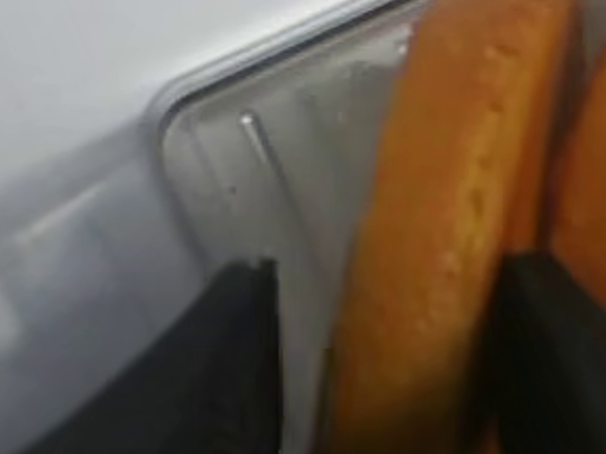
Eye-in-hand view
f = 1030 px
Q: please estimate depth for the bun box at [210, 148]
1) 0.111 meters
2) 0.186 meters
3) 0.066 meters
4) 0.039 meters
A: 2) 0.186 meters
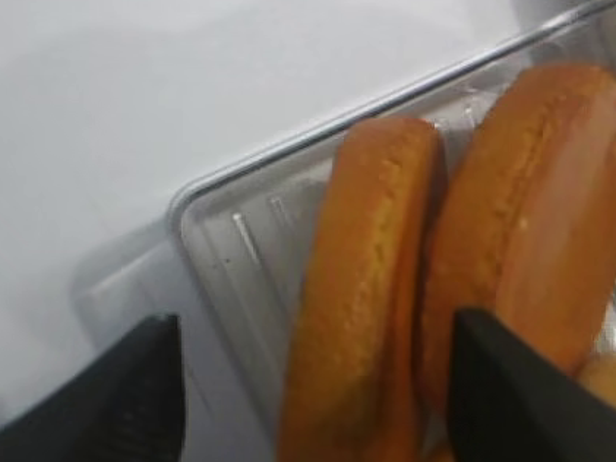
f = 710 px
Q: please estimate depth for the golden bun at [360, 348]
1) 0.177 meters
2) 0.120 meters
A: 2) 0.120 meters
